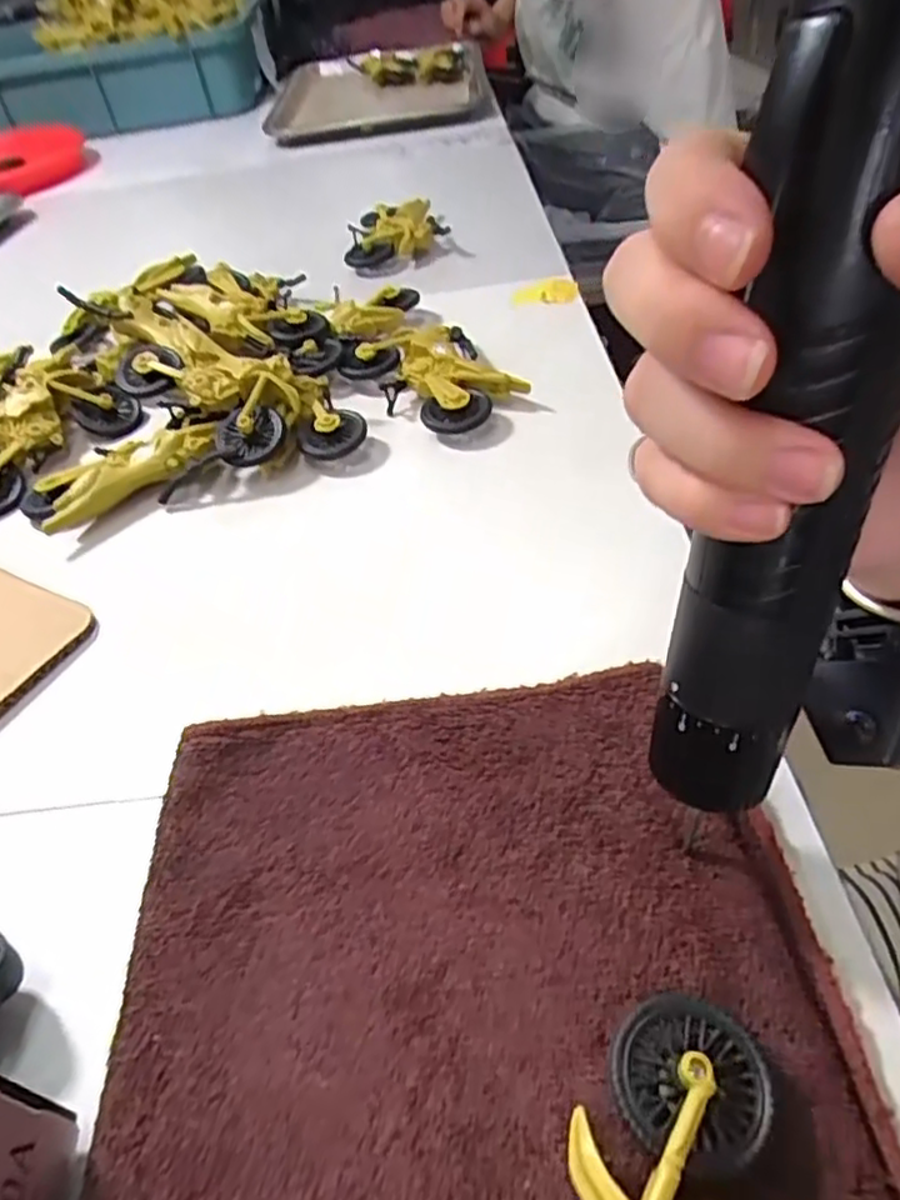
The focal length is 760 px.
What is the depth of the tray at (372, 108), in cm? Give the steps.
Opposite edges: (262, 125), (491, 91)
Physical span ≈ 27.5 cm
Apparent span = √((491 − 262)² + (125 − 91)²) = 232 px
Distance from the camera = focal length × physical span / apparent span = 760 × 27.5 / 232 = 90.1 cm
